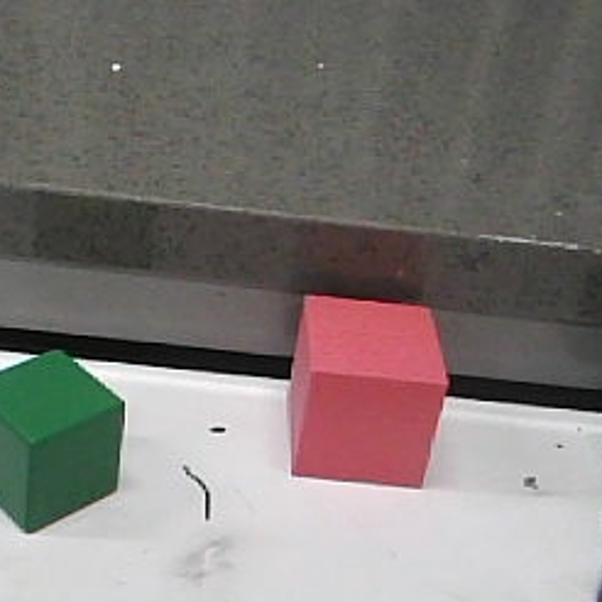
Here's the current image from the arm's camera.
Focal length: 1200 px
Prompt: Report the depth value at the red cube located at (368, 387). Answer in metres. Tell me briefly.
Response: The red cube located at (368, 387) lies at roughly 0.511 metres from the camera.

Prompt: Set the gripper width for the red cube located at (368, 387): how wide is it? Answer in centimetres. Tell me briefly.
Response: To fit around the red cube located at (368, 387), the fingers should spread 6.5 centimetres.

